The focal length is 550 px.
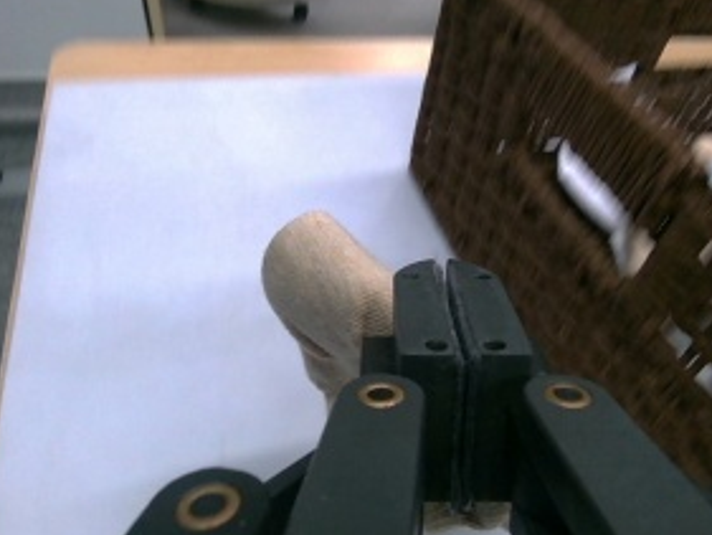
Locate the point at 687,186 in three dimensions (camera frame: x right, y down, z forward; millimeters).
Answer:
(91, -22, 145)

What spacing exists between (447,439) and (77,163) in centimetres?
29.6

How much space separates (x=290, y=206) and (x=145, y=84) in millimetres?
155

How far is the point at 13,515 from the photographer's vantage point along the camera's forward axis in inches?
7.23

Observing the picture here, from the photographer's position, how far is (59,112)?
1.124 ft

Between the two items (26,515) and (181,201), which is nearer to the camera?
(26,515)

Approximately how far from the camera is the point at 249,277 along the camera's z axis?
0.264 metres

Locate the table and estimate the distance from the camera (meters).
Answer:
(178, 226), 0.283 meters

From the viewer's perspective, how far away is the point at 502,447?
0.262ft

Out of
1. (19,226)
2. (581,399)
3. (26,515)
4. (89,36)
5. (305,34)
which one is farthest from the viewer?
(305,34)

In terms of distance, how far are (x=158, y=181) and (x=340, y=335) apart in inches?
8.79

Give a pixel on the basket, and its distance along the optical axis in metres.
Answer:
[660,211], 0.154 metres

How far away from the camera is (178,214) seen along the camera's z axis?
11.41 inches

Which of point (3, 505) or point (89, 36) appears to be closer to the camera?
point (3, 505)

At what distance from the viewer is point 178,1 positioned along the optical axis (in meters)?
1.889

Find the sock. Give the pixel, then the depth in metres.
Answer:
[328, 287], 0.119 metres

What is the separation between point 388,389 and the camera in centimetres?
7.4

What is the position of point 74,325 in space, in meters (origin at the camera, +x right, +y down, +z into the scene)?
(-0.118, 0.025, 0.237)

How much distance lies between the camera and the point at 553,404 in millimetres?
69

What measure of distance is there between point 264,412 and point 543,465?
0.544 ft
